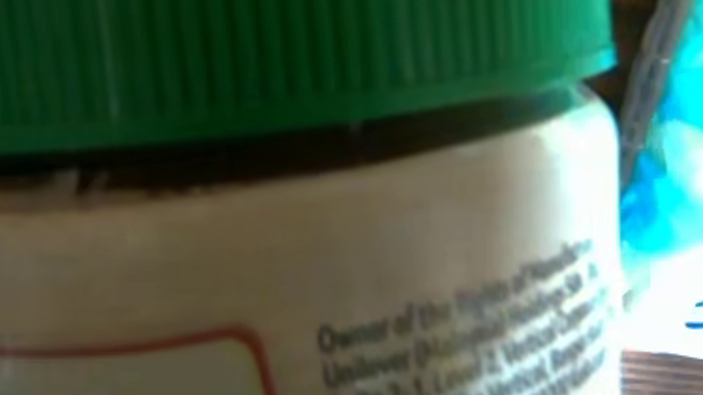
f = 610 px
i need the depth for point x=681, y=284 About 0.095 metres
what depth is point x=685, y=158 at About 0.093 metres
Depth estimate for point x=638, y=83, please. About 0.104 metres
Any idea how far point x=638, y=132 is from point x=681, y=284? About 0.023 metres
